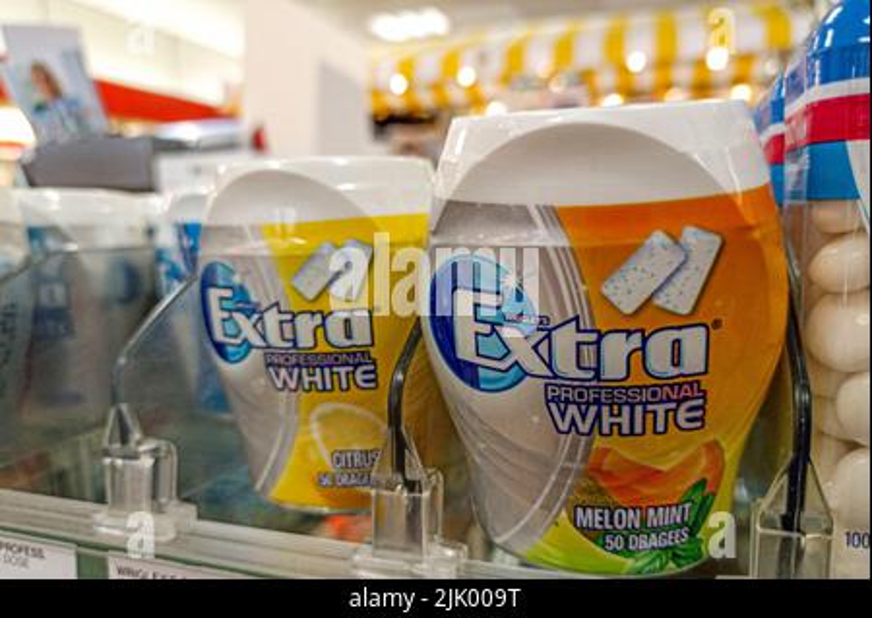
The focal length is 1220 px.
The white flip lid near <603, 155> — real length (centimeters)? 6.4 cm
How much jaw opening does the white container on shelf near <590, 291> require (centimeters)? 7.3 cm
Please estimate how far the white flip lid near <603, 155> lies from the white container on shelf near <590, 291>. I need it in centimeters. 2.7 cm
